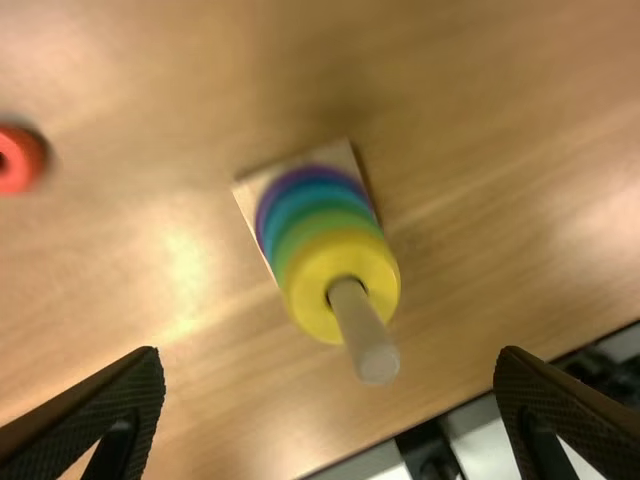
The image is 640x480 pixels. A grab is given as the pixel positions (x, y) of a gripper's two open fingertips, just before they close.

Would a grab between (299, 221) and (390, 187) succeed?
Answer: No

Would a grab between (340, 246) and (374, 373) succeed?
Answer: Yes

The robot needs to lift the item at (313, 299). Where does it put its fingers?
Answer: [[288, 319], [402, 271]]

